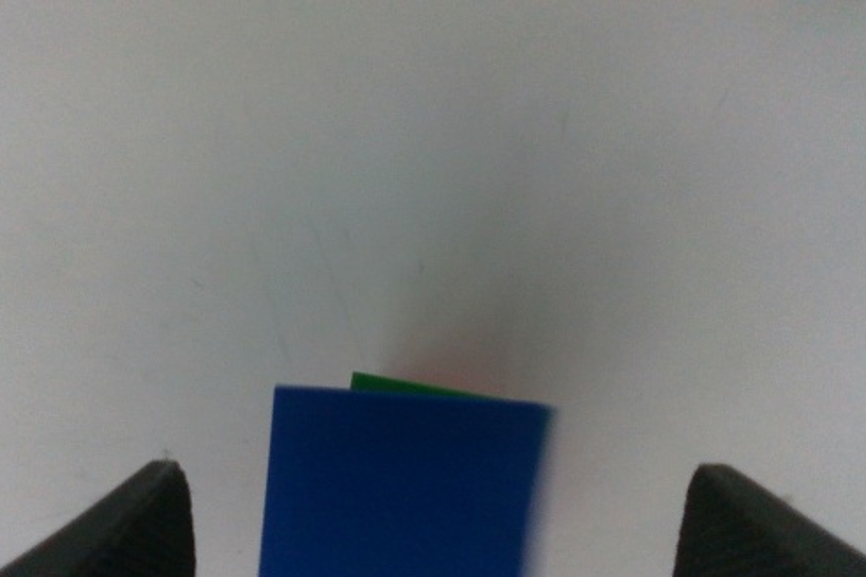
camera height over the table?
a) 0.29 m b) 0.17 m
a

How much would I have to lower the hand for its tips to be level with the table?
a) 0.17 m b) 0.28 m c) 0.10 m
a

